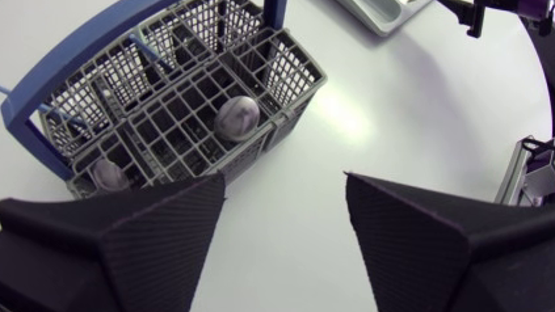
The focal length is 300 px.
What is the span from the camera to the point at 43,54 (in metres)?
0.321

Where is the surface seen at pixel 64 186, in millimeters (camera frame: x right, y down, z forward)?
(-248, 48, 286)

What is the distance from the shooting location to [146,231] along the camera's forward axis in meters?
0.056

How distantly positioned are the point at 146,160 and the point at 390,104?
324 millimetres

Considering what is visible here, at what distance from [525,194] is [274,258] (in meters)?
0.386

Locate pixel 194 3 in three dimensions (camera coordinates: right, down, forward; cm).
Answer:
(-8.0, -14.1, 24.6)

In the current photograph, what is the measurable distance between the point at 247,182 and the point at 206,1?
0.194 m

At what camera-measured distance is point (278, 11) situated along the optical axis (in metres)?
0.224

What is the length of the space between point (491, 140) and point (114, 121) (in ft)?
1.720

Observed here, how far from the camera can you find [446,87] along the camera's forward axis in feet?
1.382

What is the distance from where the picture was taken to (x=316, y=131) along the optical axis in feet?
1.179

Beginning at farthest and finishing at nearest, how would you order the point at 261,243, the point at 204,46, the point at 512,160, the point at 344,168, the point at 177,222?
the point at 512,160 > the point at 344,168 > the point at 261,243 > the point at 204,46 > the point at 177,222

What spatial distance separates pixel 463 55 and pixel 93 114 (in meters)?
0.576

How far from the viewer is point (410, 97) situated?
0.401m

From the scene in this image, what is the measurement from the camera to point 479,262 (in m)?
0.040

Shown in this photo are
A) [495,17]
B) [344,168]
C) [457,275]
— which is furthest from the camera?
[495,17]

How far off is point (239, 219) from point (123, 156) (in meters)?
0.152

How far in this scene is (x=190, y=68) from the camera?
0.727ft

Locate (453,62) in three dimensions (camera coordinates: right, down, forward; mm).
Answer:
(314, -155, 443)

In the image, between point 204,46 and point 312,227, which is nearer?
point 204,46

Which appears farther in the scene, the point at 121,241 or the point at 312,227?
the point at 312,227

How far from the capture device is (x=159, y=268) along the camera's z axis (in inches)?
2.43

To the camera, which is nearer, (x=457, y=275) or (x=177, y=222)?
(x=457, y=275)
